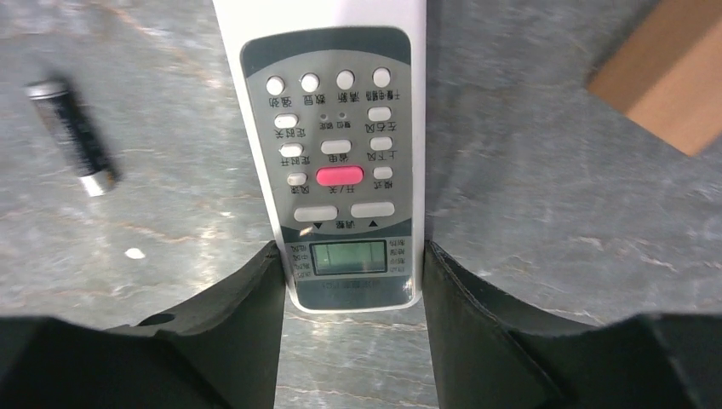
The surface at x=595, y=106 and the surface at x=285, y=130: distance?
Approximately 97 millimetres
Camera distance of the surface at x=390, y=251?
Approximately 130 millimetres
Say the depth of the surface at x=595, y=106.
Approximately 116 millimetres
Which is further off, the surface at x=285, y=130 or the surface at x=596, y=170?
The surface at x=596, y=170
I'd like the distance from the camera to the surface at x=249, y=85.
Approximately 101 millimetres
